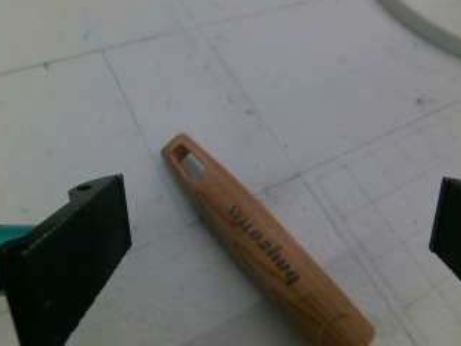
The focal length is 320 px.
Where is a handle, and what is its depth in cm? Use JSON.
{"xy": [292, 279], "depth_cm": 12.0}
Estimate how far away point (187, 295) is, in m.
0.131
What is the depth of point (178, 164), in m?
0.152
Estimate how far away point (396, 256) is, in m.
0.151
